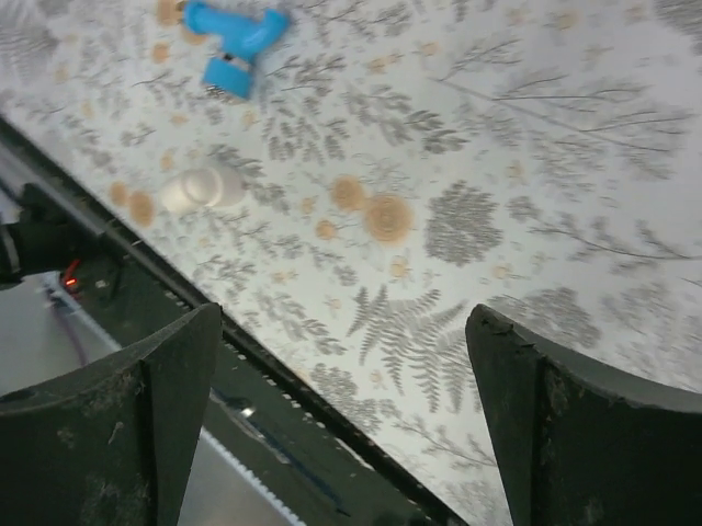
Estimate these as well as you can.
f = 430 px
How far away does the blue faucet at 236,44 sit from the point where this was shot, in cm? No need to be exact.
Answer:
Around 35 centimeters
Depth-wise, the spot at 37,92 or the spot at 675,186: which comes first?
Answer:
The spot at 675,186
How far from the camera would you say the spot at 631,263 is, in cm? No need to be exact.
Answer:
Around 28 centimeters
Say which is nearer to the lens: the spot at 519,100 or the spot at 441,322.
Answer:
The spot at 519,100
